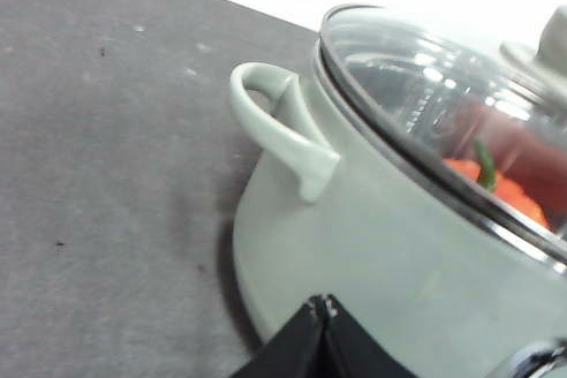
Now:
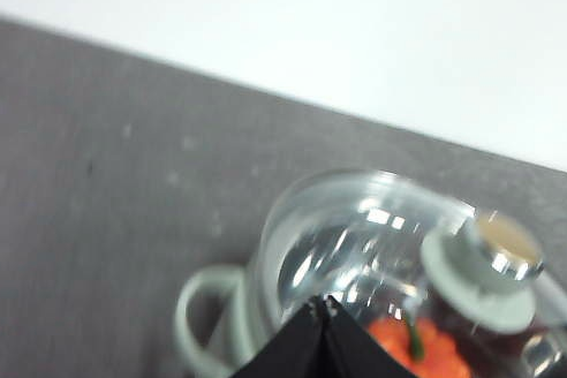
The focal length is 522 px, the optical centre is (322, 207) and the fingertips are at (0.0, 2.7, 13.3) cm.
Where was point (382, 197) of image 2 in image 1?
[433, 52]
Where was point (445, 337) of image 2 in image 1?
[511, 182]
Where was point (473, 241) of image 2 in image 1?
out of view
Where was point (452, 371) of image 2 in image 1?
[524, 208]
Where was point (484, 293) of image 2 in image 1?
out of view
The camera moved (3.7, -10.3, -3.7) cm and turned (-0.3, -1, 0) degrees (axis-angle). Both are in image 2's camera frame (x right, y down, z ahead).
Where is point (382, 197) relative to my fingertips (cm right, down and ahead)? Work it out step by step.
Match in image 1: (433, 52)
Lens distortion: small
With the camera's turn undone = (433, 52) rotated by (0.3, 1, 0) degrees = (443, 48)
Disparity in y = 48 − 197 = -149 px
Pixels from centre = 48 − 207 = -159 px
Depth = (focal length × move down − pixels from centre × move ahead) ÷ disparity = (522 × (-10.3) − (-159) × (-3.7)) ÷ (-149) = (-5376.6 − 588.3) ÷ (-149) = -5964.9 ÷ (-149) = 40.0 cm
Right of the camera = (x − centre x) × depth ÷ focal length = (382 − 322) × 40.0 ÷ 522 = 4.6 cm
Down from the camera = (y − centre y) × depth ÷ focal length = (197 − 207) × 40.0 ÷ 522 = -0.8 cm
From the fingertips = (right, down, depth) − fingertips = (4.6, -0.8, 40.0) − (0.0, 2.7, 13.3) = (4.6, -3.5, 26.7) cm
Would the fingertips close on that exact spot? no
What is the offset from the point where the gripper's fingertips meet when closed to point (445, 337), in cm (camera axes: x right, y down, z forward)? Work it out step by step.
Match in image 1: (511, 182)
Lens distortion: small
With the camera's turn undone = (511, 182) rotated by (0.3, 1, 0) degrees = (521, 179)
Disparity in y = 179 − 337 = -158 px
Pixels from centre = 179 − 207 = -28 px
Depth = (focal length × move down − pixels from centre × move ahead) ÷ disparity = (522 × (-10.3) − (-28) × (-3.7)) ÷ (-158) = (-5376.6 − 103.6) ÷ (-158) = -5480.2 ÷ (-158) = 34.7 cm
Right of the camera = (x − centre x) × depth ÷ focal length = (445 − 322) × 34.7 ÷ 522 = 8.2 cm
Down from the camera = (y − centre y) × depth ÷ focal length = (337 − 207) × 34.7 ÷ 522 = 8.6 cm
From the fingertips = (right, down, depth) − fingertips = (8.2, 8.6, 34.7) − (0.0, 2.7, 13.3) = (8.2, 5.9, 21.4) cm
Would the fingertips close on that exact spot? no
